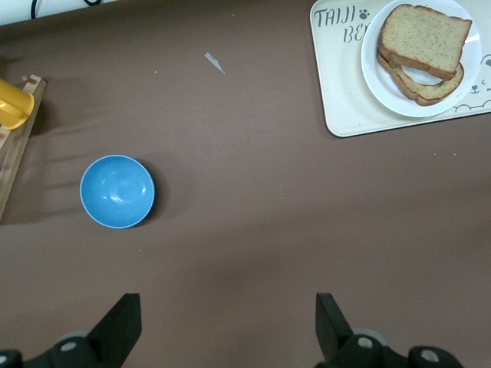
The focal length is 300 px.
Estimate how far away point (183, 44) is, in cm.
57.1
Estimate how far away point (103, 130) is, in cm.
57.9
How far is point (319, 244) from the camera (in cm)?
59.7
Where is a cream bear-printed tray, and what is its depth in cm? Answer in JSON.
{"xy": [345, 106], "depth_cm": 58.1}
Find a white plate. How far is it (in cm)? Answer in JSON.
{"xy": [373, 76], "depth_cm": 56.5}
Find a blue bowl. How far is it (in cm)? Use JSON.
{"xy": [117, 192], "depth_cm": 57.8}
